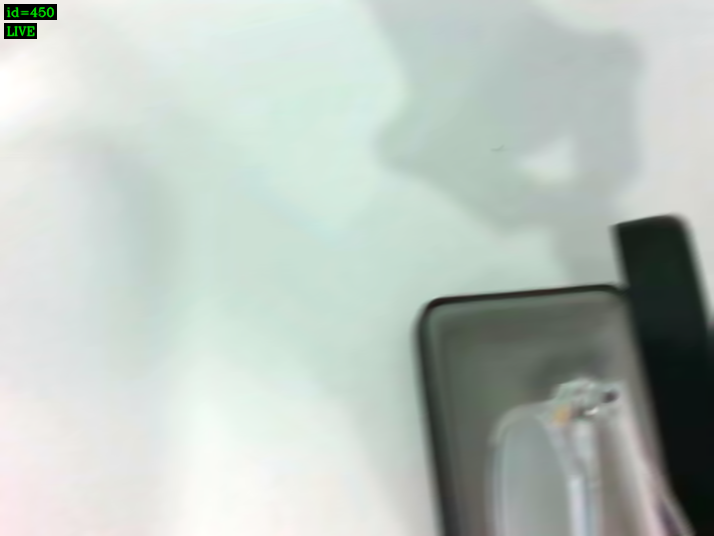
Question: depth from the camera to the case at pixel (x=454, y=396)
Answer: About 26.6 cm.

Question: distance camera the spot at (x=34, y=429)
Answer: About 26.2 cm.

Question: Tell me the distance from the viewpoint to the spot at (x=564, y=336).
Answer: About 27.3 cm.

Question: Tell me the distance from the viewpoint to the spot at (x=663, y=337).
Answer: About 20.8 cm.

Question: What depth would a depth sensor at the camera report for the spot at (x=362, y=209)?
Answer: About 29.2 cm.

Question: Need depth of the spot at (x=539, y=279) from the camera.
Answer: About 29.0 cm.

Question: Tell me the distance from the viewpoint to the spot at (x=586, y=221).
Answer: About 29.8 cm.

